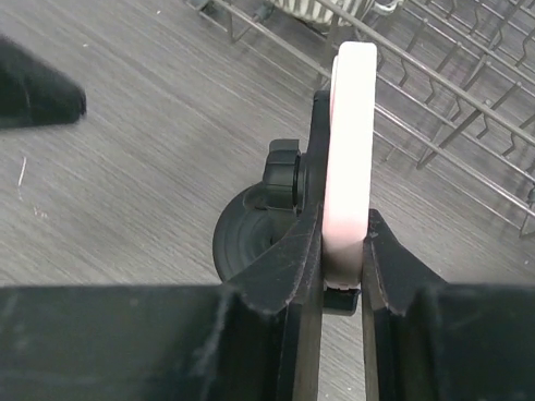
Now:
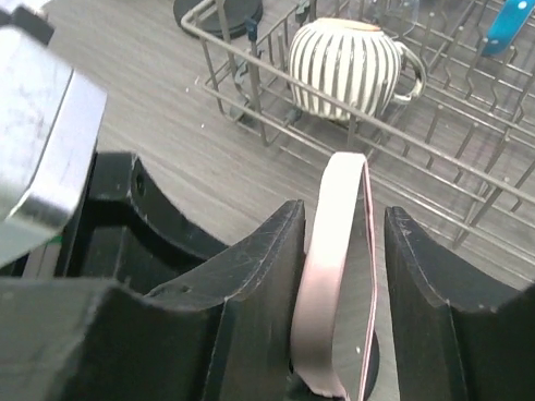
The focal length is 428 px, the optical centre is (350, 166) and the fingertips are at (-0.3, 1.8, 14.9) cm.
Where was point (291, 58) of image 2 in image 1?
out of view
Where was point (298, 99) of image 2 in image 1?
out of view
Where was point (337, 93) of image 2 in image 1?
out of view
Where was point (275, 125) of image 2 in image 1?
[245, 19]
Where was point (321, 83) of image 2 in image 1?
out of view
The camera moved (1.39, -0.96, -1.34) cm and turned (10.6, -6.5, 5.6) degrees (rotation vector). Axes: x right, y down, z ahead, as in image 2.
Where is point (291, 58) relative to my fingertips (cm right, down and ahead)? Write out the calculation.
In image 1: out of view, so can't triangulate
Estimated depth ≈ 37.1 cm
Right of the camera = (x - centre x) × depth / focal length = (291 - 350) × 37.1 / 428 = -5.1 cm
Down from the camera = (y - centre y) × depth / focal length = (58 - 166) × 37.1 / 428 = -9.4 cm
From the fingertips = (right, down, depth) - fingertips = (-5.1, -9.4, 37.1) - (-0.3, 1.8, 14.9) = (-4.8, -11.2, 22.2) cm
Would closing now pinch that exact spot? no
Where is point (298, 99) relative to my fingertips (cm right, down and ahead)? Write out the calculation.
In image 1: out of view, so can't triangulate
Estimated depth ≈ 38.1 cm
Right of the camera = (x - centre x) × depth / focal length = (298 - 350) × 38.1 / 428 = -4.6 cm
Down from the camera = (y - centre y) × depth / focal length = (99 - 166) × 38.1 / 428 = -6.0 cm
From the fingertips = (right, down, depth) - fingertips = (-4.6, -6.0, 38.1) - (-0.3, 1.8, 14.9) = (-4.3, -7.8, 23.2) cm
Would closing now pinch that exact spot? no
